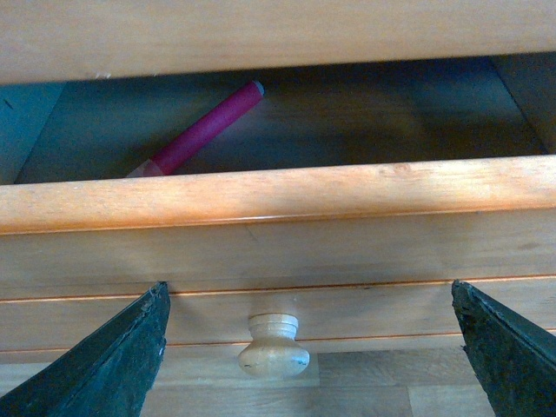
The drawer at (278, 195) and the pink marker at (204, 129) differ in depth, and the closer of them is the drawer.
Measured in 3D, the distance from the pale knob at (274, 345) to the drawer at (278, 195) is 5 centimeters.
The camera depth at point (427, 364) is 42 centimeters.
The z-distance from the camera to the pale knob at (274, 345) is 10 centimeters.
